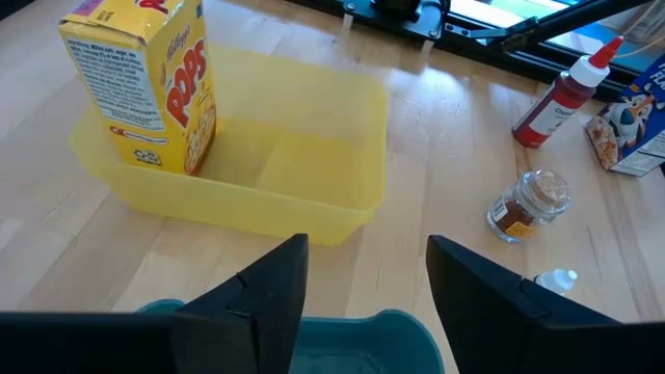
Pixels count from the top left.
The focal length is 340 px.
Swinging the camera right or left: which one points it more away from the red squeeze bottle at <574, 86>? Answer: Left.
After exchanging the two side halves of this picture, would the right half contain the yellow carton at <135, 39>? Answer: Yes.
